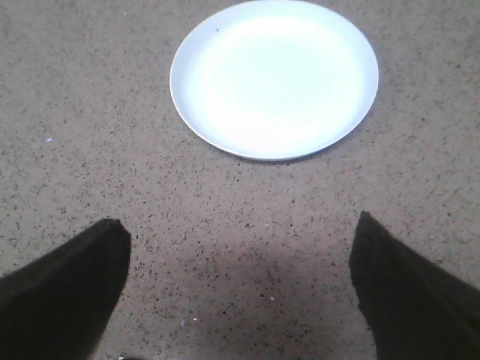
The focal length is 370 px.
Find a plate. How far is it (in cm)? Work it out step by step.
Pixel: (274, 75)
Endpoints: (169, 80), (378, 80)
Apparent size = 378 − 169 = 209 px
Real size ≈ 18.1 cm
Depth = focal length × real size ÷ apparent size = 370 × 18.1 ÷ 209 = 32.0 cm
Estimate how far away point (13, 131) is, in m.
0.340
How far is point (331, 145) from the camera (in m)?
0.293
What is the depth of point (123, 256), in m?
0.103
